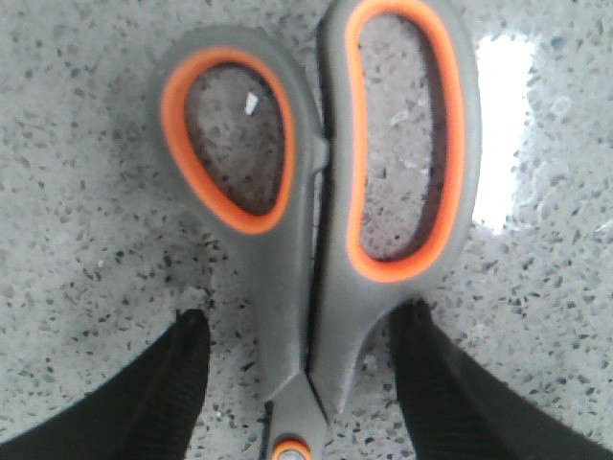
**Question:** Between the surface at [480, 105] and the surface at [230, 427], which is nearer the lens?
**Answer:** The surface at [480, 105].

**Question:** Between the surface at [219, 153] and the surface at [502, 427], which is nearer the lens?
**Answer:** The surface at [502, 427].

**Question:** camera to the surface at [339, 228] distance pls
**Answer:** 4.4 in.

**Question:** Work out how far the surface at [323, 399] is from the camera's viewpoint.
**Answer:** 4.8 in.

**Question:** what is distance of the surface at [408, 19] to the camera
**Answer:** 4.3 in.

**Question:** How much distance lies between the surface at [408, 19] and the surface at [339, 228], point to point?
**Answer:** 2.0 in.

**Question:** How far are the surface at [230, 427] and the surface at [219, 153] from each other?
**Answer:** 3.1 in.

